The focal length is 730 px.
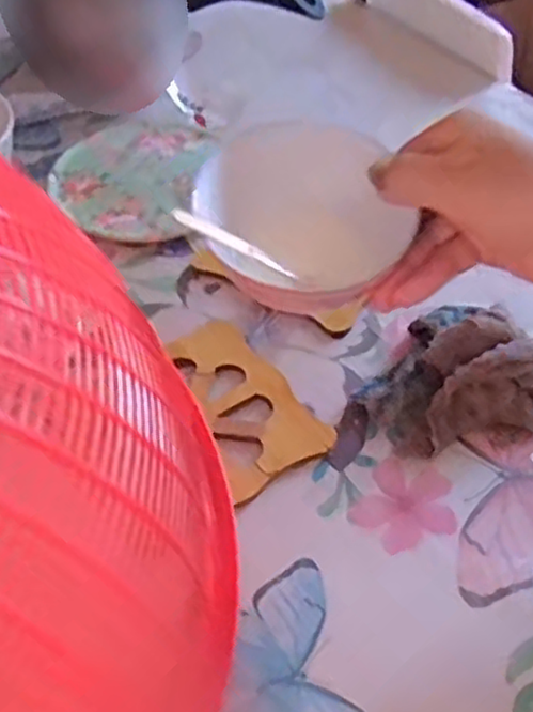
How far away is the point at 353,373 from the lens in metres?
0.51

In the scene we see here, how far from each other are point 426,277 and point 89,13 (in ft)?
1.67

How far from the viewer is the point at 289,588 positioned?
1.314 ft

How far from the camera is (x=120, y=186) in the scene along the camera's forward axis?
2.142 ft

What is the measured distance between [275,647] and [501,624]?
0.13 metres

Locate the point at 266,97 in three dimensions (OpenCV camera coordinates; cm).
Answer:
(0.6, -23.7, 74.4)

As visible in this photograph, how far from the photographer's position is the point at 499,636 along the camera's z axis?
38.6cm

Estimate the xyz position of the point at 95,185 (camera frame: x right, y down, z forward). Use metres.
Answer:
(-0.135, -0.133, 0.655)

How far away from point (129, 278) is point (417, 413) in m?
0.25

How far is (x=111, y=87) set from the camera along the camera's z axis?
29.30 inches

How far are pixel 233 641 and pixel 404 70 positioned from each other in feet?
2.31

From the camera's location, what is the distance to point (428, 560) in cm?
41.4

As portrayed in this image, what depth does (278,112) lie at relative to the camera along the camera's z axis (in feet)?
2.35

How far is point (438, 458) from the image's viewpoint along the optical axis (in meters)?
0.46

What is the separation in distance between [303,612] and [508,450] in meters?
0.17

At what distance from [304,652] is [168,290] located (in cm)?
30.3

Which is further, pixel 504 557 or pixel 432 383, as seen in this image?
pixel 432 383

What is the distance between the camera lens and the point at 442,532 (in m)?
0.42

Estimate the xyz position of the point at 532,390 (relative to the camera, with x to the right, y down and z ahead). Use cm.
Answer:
(17.7, 2.4, 46.8)
